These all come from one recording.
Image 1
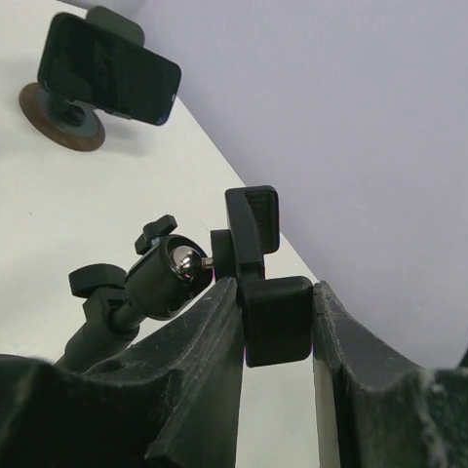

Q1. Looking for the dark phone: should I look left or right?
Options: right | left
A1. left

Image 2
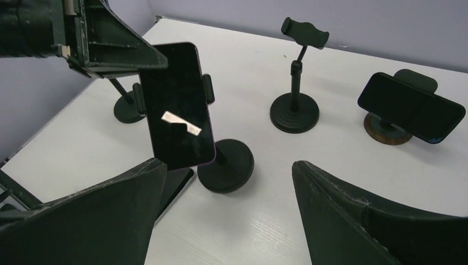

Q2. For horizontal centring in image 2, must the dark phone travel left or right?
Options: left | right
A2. left

